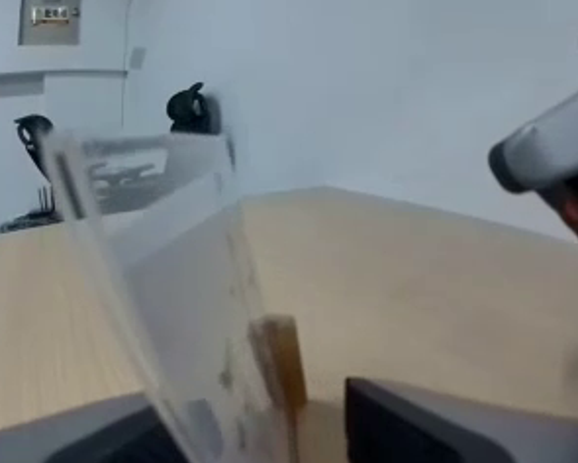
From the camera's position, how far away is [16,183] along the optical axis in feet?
5.98

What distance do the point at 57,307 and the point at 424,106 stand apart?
0.83 metres

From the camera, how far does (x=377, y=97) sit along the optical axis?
78.8 centimetres

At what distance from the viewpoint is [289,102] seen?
1.04 metres

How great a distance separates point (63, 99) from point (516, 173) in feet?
9.11

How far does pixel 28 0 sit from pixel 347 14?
2458mm

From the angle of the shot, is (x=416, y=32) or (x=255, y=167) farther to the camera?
(x=255, y=167)

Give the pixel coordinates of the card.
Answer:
[177,312]

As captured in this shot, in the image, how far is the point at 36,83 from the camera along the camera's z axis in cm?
171.5

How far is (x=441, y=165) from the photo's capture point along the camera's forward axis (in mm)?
697

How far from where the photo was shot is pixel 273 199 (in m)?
0.70

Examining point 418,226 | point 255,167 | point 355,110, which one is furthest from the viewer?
point 255,167

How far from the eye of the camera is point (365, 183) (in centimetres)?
87.4

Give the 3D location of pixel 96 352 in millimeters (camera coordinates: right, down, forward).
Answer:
(-143, 91, 186)

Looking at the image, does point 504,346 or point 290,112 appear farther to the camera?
point 290,112

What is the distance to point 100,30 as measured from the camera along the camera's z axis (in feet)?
6.14

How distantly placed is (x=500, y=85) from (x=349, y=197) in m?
0.46

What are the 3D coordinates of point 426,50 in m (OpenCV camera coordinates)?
(0.351, -0.457, 0.656)
